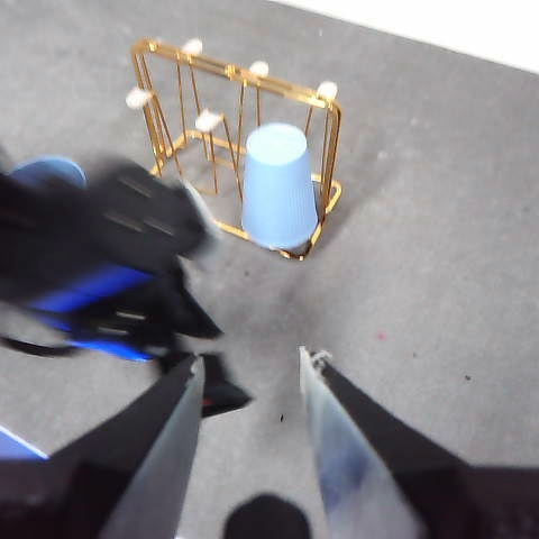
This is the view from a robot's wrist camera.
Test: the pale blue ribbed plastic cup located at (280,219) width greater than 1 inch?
yep
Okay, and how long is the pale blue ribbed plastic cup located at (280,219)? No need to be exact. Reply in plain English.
The physical length of the pale blue ribbed plastic cup located at (280,219) comes to roughly 5 inches.
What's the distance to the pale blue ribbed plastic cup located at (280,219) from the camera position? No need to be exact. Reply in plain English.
The distance from the camera to the pale blue ribbed plastic cup located at (280,219) is 20 inches.
